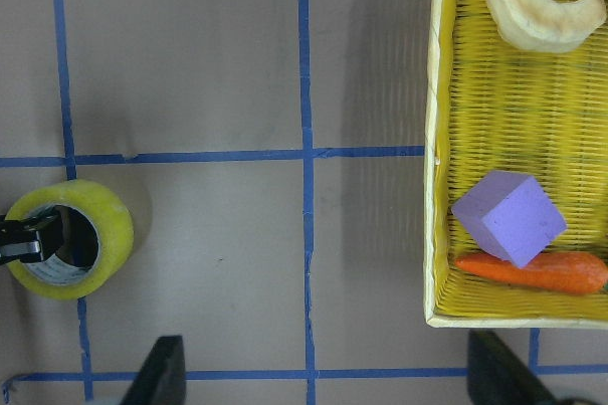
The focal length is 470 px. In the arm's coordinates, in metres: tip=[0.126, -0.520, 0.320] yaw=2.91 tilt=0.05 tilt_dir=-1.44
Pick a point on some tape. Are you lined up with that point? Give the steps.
Tape: at (57, 279)
Spot straight below the gripper: (308, 213)
Gap right in the picture: about -0.245 m
Gap up in the picture: about -0.054 m
Picture right, in the arm's axes = (cos(yaw), sin(yaw)) = (cos(2.91), sin(2.91)) = (-0.973, 0.230)
Picture up, in the arm's axes = (-sin(yaw), cos(yaw)) = (-0.230, -0.973)
Move = gap right * picture right + gap up * picture up = -0.245 * (-0.973, 0.230) + (-0.054) * (-0.230, -0.973) = (0.251, -0.004) m
New position = tip + move = (0.126, -0.520) + (0.251, -0.004) = (0.377, -0.524) m
Length of the move = sqrt(0.251^2 + (-0.004)^2) = 0.251 m
Lined up (within 0.02 m)? 0.251 >= 0.02, so no
